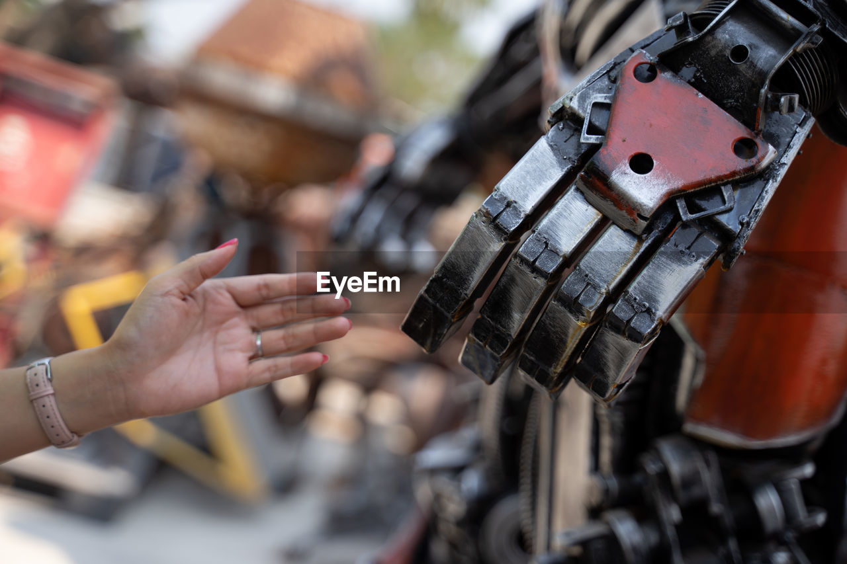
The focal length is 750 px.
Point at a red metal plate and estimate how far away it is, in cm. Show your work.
Location: (665, 145)
Opposite edges: (578, 181), (734, 118)
Size in the image = √((734 - 578)² + (181 - 118)²) = 168 px
Actual size ≈ 11.5 cm
Distance from the camera = focal length · actual size / size in the image = 750 · 11.5 / 168 = 51.3 cm
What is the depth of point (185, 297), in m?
0.593
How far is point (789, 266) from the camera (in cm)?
63.7
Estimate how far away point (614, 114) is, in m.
0.522
